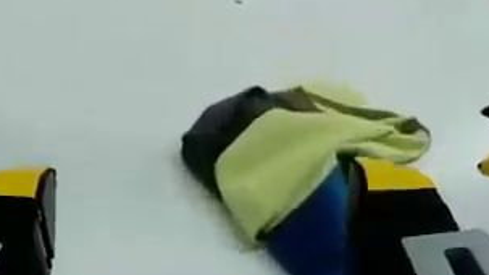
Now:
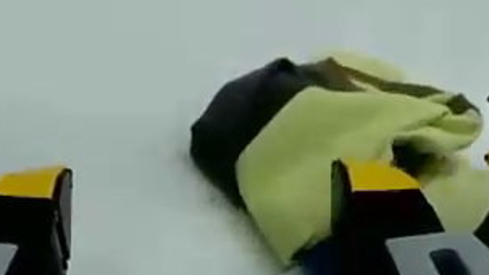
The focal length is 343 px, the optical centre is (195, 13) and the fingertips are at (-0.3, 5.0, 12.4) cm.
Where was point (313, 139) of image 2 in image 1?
[274, 149]
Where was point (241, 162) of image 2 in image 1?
[218, 165]
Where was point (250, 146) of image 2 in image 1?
[226, 153]
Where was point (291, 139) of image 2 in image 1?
[257, 148]
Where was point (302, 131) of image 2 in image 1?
[266, 143]
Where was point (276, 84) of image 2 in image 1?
[249, 106]
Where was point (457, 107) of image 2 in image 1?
[408, 128]
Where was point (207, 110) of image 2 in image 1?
[194, 125]
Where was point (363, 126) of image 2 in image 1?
[315, 141]
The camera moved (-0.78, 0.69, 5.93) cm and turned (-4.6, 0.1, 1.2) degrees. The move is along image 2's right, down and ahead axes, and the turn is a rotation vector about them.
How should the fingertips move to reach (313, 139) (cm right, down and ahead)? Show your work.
In image 1: (274, 149)
Lens distortion: too large to triangulate
Estimated depth ≈ 17.0 cm
Right of the camera ≈ 6.5 cm
Down from the camera ≈ 6.9 cm
Offset = (right, down, depth) − fingertips = (6.5, 6.9, 17.0) − (-0.3, 5.0, 12.4) = (6.8, 1.9, 4.6) cm
Would closing now pinch that exact spot? no
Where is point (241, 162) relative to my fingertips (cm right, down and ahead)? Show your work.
In image 1: (218, 165)
Lens distortion: large, but it has little effect on this depth
Without the rotation = (218, 165) rotated by (4.6, -0.1, -1.2) degrees = (219, 133)
Shift in y = 133 − 162 = -29 px
Pixels from centre = 133 − 13 = 120 px
Depth = (focal length × move down − pixels from centre × move ahead) / shift = (343 × 0.69 − 120 × 5.93) / (-29) = (236.67 − 711.6) / (-29) = -474.93 / (-29) = 16.4 cm
Right of the camera ≈ 2.4 cm
Down from the camera ≈ 7.7 cm
Offset = (right, down, depth) − fingertips = (2.4, 7.7, 16.4) − (-0.3, 5.0, 12.4) = (2.7, 2.7, 4.0) cm
Would closing now pinch that exact spot? no
